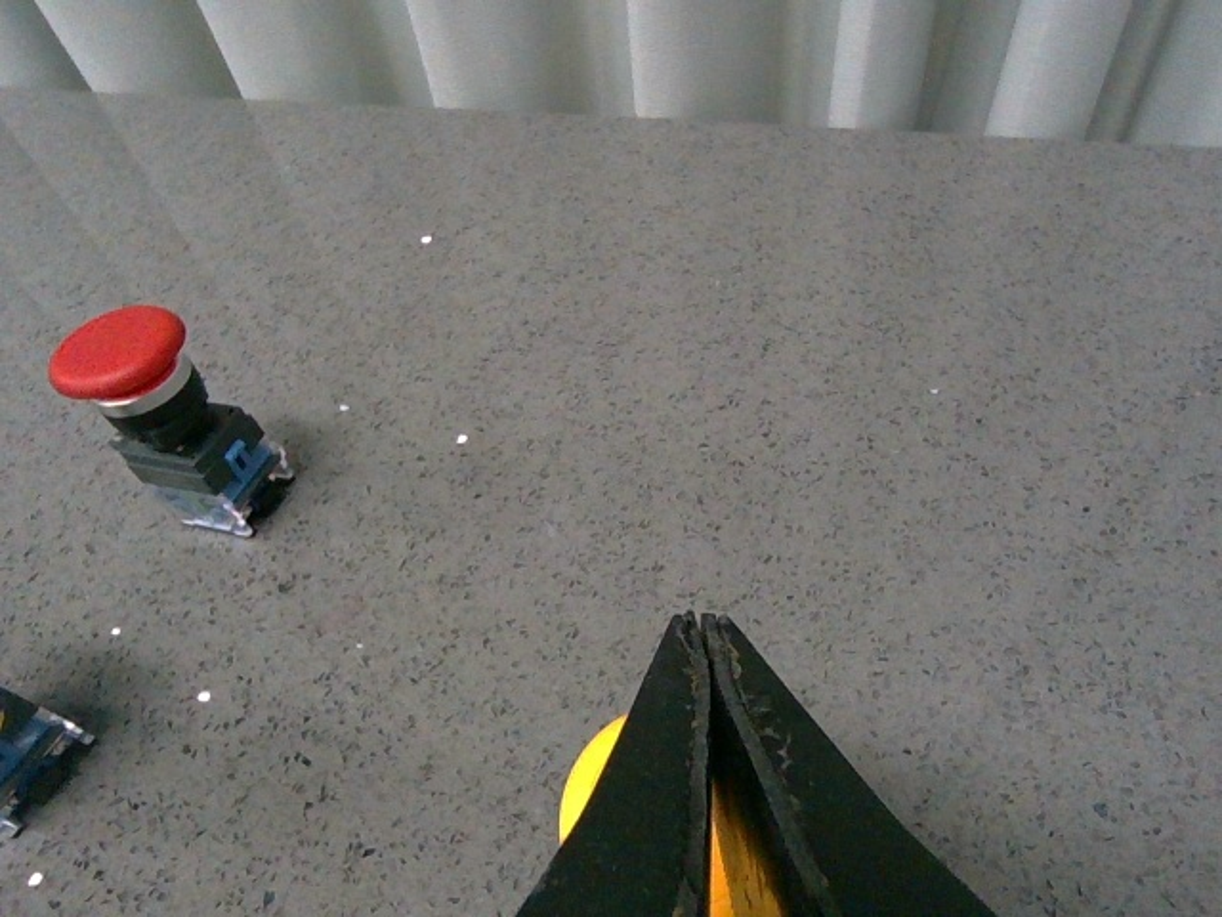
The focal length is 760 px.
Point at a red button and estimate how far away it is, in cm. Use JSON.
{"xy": [121, 354], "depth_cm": 21.3}
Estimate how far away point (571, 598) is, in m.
0.236
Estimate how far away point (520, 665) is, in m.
0.223
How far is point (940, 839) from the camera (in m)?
0.181
